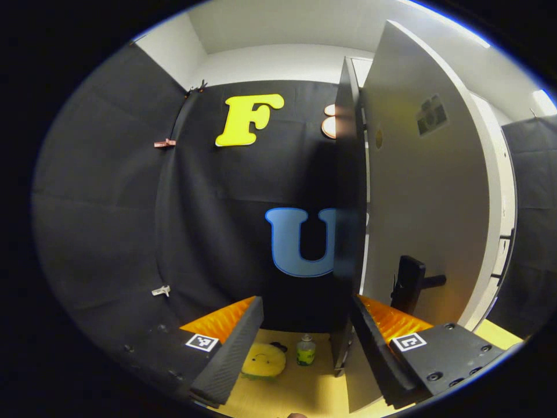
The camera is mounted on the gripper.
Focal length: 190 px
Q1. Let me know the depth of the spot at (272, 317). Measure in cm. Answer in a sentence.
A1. From the viewpoint of this photo, the spot at (272, 317) is 66.4 centimetres away.

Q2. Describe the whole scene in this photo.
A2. A fisheye view shows black cloth hung as a backdrop with large colourful letters on it, and a grey door-like panel standing open on the right. Two dark gripper fingers with orange pads and printed markers reach in from the bottom. Between them, a yellow round item and a small bottle sit on a pale surface.

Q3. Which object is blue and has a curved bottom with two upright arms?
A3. It is a large blue letter U.

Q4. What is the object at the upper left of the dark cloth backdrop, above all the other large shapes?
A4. A yellow letter F

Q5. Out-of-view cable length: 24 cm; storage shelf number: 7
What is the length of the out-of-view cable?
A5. 24 cm

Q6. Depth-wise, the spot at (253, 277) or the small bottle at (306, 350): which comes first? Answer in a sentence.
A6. Of the small bottle at (306, 350) and the spot at (253, 277), the one nearer the lens is the small bottle at (306, 350).

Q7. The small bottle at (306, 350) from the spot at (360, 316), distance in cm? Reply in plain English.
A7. Straight-line distance, the small bottle at (306, 350) to the spot at (360, 316): 51.4 centimetres.

